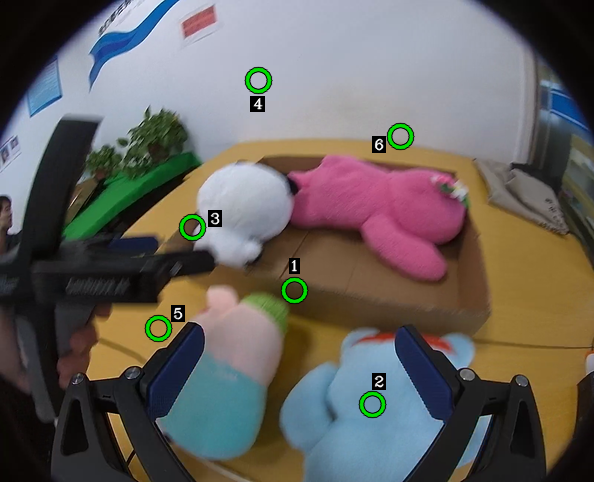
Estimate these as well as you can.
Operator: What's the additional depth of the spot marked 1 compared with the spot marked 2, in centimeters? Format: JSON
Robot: {"result_cm": 11.1}
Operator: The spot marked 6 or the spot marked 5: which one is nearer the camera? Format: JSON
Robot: {"result": "spot marked 5"}
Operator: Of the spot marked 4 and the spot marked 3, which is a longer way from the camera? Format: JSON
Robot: {"result": "spot marked 4"}
